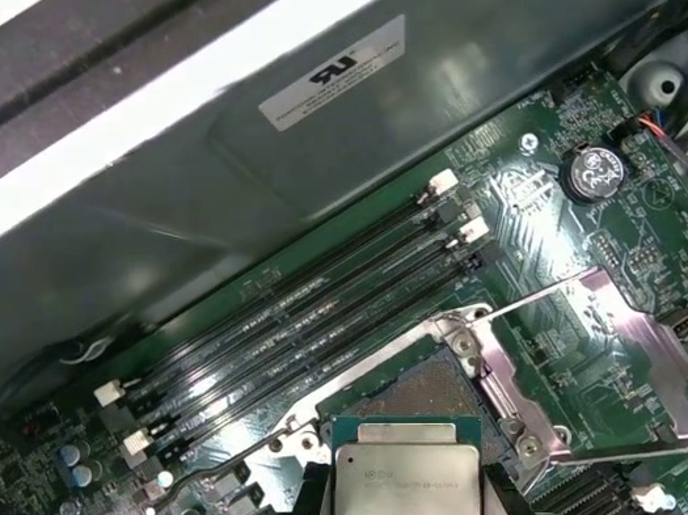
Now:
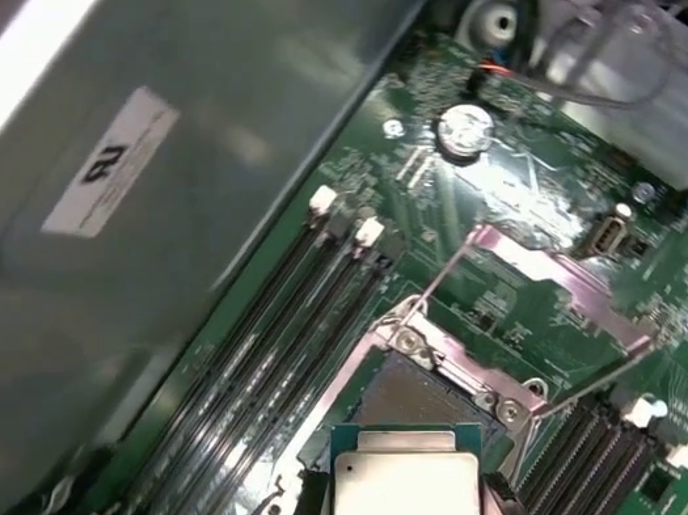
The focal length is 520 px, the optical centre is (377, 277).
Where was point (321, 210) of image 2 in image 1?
[438, 191]
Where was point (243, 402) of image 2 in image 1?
[288, 336]
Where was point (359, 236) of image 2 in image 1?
[463, 229]
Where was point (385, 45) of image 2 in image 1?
[558, 62]
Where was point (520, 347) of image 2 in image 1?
[561, 392]
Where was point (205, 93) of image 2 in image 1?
[430, 43]
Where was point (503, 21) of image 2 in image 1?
[667, 85]
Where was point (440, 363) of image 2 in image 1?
[484, 376]
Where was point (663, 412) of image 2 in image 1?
[670, 507]
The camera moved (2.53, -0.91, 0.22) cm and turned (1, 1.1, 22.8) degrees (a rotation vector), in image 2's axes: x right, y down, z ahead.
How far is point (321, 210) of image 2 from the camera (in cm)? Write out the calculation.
Match in image 1: (438, 191)
Lens distortion: small
With the camera's turn undone = (438, 191) rotated by (-1, -1.1, -22.8) degrees = (392, 185)
Disparity in x = 392 - 321 = 71 px
Pixels from centre = 392 - 377 = 15 px
Depth = (focal length * move right - pixels from centre * move ahead) / disparity = (520 * 2.53 - 15 * 0.22) / 71 = (1315.6 - 3.3) / 71 = 1312.3 / 71 = 18.5 cm
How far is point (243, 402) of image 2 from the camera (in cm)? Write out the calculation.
Match in image 1: (288, 336)
Lens distortion: small
With the camera's turn undone = (288, 336) rotated by (-1, -1.1, -22.8) degrees = (310, 377)
Disparity in x = 310 - 243 = 67 px
Pixels from centre = 310 - 377 = -67 px
Depth = (focal length * move right - pixels from centre * move ahead) / disparity = (520 * 2.53 - (-67) * 0.22) / 67 = (1315.6 - (-14.74)) / 67 = 1330.34 / 67 = 19.9 cm
